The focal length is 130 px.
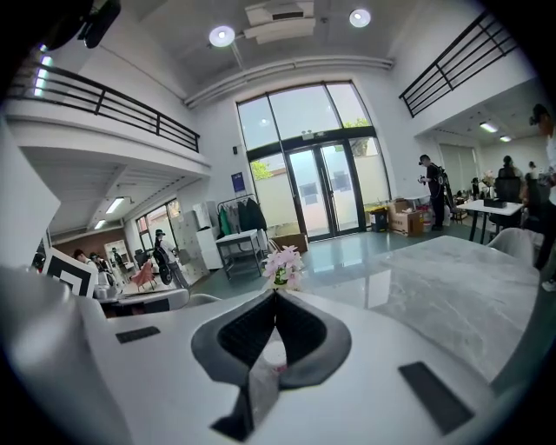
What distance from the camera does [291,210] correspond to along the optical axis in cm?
316.7

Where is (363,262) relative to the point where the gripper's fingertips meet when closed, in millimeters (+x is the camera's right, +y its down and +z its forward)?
(430, 129, 459)

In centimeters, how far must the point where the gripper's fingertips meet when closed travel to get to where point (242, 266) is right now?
250.6

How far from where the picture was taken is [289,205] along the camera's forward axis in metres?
3.15

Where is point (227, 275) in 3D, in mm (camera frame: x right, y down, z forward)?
(-902, 901, 2193)

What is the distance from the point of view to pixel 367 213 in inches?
114.25

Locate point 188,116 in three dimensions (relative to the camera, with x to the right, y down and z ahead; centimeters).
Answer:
(-240.2, -295.5, 250.0)

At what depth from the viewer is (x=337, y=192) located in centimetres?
294.3

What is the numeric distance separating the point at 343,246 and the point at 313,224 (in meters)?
0.92

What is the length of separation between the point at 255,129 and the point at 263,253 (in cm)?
310.5

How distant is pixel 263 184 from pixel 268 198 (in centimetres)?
36.5

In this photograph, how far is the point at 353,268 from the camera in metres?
0.55

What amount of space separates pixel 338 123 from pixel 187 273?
18.334 feet

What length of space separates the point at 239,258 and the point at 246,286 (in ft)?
2.61

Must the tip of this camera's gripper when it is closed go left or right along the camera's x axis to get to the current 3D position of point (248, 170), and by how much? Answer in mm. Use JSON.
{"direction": "left", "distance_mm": 666}

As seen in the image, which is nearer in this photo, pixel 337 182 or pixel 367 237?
pixel 367 237

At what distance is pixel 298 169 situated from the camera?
9.815 ft

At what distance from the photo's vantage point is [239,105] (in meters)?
2.85

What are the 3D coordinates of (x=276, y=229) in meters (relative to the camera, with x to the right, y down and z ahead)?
(-0.019, 0.104, 3.288)

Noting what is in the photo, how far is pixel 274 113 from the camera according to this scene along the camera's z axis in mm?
2793

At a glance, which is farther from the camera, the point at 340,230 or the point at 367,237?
the point at 340,230

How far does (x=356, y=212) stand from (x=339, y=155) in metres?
1.47

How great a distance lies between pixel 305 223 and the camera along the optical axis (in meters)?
3.17

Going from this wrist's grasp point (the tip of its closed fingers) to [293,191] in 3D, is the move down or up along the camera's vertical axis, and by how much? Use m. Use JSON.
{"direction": "up", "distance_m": 0.869}

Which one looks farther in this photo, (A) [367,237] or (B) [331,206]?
(B) [331,206]
